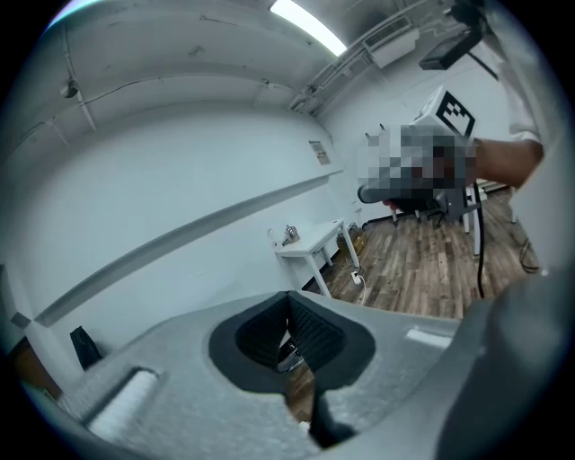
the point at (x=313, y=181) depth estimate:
231.5 cm
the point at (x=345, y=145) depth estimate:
259.8 cm
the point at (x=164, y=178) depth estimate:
96.7 cm
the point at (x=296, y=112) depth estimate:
233.2 cm
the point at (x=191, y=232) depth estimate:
117.1 cm
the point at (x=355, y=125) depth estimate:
225.6 cm
